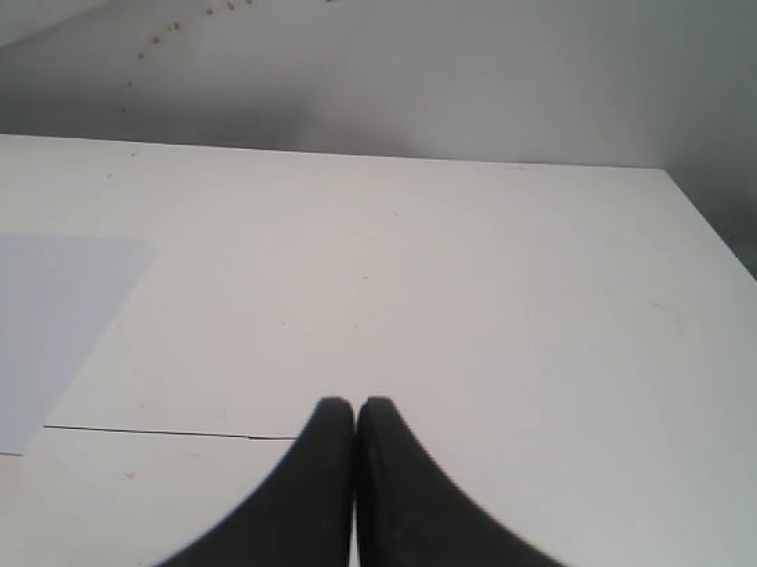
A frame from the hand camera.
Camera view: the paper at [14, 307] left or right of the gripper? left
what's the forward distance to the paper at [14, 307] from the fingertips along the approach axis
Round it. 0.31 metres
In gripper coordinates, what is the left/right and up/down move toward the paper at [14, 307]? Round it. 0.21 metres left, then 0.09 metres down
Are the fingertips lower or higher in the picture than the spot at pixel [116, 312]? lower
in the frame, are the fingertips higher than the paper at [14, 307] no
